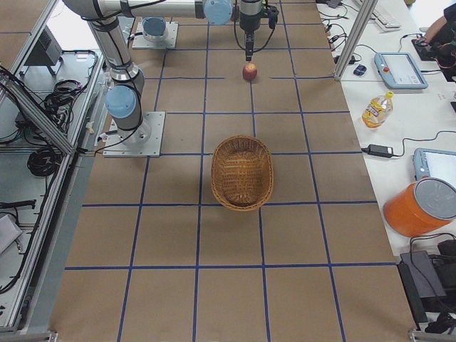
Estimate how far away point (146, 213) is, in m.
1.049
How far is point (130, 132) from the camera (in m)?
1.138
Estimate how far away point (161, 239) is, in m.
0.999
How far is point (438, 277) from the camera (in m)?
0.905
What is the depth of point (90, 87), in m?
2.300
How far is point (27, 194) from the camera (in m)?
1.802
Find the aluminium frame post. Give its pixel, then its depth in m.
(360, 26), 1.138 m
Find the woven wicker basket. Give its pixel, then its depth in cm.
(242, 175), 110.6 cm
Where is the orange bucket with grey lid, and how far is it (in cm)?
(420, 207), 92.0 cm
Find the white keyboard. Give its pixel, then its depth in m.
(387, 25), 1.717 m
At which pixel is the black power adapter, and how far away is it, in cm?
(383, 151), 125.4 cm
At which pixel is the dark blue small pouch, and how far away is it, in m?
(359, 71), 1.520 m
